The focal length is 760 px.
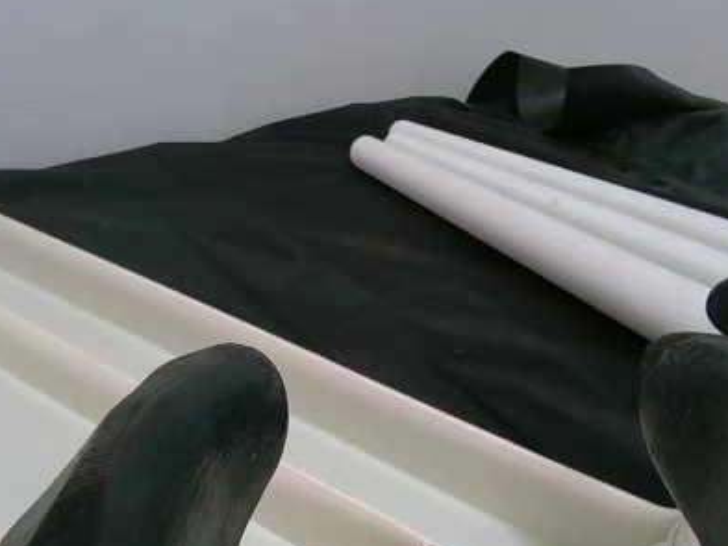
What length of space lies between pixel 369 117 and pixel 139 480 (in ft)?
2.024

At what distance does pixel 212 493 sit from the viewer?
0.247 ft

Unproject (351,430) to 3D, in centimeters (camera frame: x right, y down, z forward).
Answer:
(-0.4, 5.8, 27.4)

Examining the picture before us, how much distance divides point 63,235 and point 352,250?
0.167 meters

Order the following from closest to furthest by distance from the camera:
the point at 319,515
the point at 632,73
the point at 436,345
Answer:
1. the point at 319,515
2. the point at 436,345
3. the point at 632,73

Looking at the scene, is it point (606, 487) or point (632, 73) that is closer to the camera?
point (606, 487)

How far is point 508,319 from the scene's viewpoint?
1.175 feet

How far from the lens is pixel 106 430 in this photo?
74 millimetres

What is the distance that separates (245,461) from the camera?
0.281ft

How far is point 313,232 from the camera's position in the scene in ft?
1.493

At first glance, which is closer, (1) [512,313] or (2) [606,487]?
(2) [606,487]

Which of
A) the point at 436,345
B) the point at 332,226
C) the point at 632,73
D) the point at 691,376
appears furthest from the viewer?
the point at 632,73

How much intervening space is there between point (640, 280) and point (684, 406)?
0.291 metres

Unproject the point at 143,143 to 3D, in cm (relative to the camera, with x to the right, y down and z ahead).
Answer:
(-17.3, -10.2, 61.1)

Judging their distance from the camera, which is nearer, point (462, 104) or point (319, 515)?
point (319, 515)

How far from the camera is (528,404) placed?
295mm

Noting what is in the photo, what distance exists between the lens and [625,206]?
45.2 cm

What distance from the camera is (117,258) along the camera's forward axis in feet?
1.366

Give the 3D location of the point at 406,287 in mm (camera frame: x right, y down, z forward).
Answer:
(23, 8, 388)

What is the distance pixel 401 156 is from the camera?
54.1 centimetres

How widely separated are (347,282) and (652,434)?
0.303 metres

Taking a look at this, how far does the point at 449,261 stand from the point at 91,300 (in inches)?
7.35

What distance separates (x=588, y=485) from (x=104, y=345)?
0.681 feet
